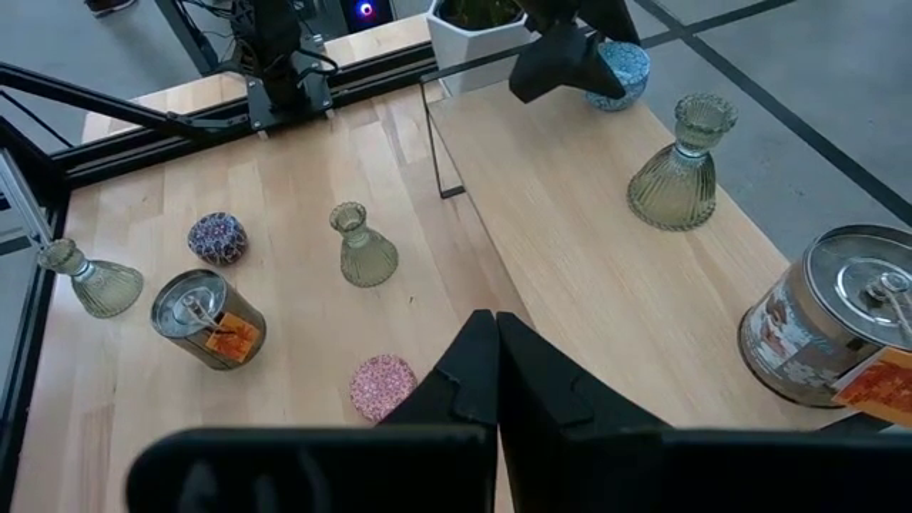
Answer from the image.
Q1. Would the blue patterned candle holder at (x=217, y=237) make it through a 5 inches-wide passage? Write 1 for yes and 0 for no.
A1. 1

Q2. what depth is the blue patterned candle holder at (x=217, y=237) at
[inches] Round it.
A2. Around 22 inches.

